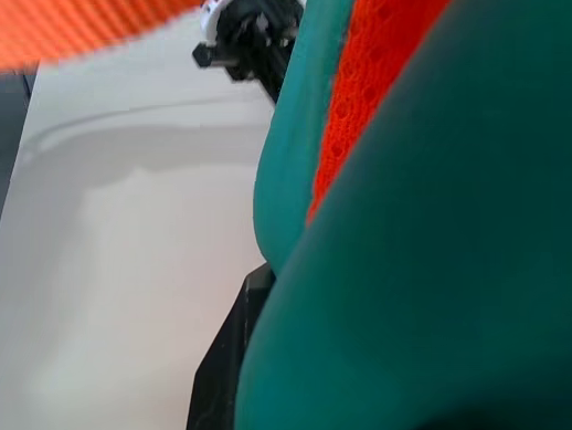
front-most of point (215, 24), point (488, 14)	point (488, 14)
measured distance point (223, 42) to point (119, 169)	14.2cm
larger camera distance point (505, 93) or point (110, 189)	point (110, 189)
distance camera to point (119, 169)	35.1cm
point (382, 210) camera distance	5.3cm
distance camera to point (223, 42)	27.4cm
